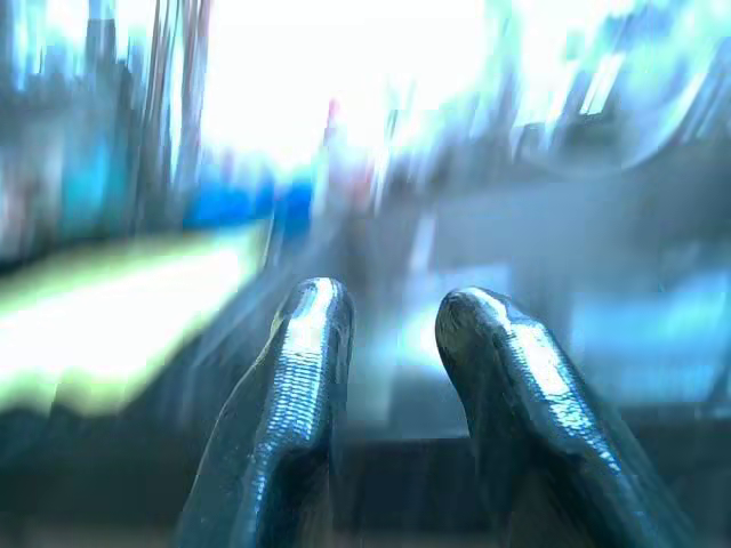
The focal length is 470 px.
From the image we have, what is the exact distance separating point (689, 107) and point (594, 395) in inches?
26.06

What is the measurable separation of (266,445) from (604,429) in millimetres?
41

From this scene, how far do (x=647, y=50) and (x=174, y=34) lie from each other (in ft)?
1.952

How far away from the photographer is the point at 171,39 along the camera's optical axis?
59.3 cm

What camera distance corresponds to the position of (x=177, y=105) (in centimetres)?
59.9

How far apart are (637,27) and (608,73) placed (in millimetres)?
58

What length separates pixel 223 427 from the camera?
0.198 ft

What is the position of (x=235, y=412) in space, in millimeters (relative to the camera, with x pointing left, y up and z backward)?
(18, -19, -61)

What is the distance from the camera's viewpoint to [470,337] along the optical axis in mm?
82

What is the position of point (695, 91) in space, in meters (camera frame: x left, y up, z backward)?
(-0.401, 0.222, -0.566)

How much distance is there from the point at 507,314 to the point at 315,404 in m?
0.036

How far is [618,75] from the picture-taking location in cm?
57.0

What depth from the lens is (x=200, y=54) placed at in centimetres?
63.5

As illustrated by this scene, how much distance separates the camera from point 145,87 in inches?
22.83

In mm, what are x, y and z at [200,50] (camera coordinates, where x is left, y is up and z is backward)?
(233, 305, -632)

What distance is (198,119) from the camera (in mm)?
635

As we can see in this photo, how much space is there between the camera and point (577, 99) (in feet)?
1.920

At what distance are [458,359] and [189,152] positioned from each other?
621 millimetres
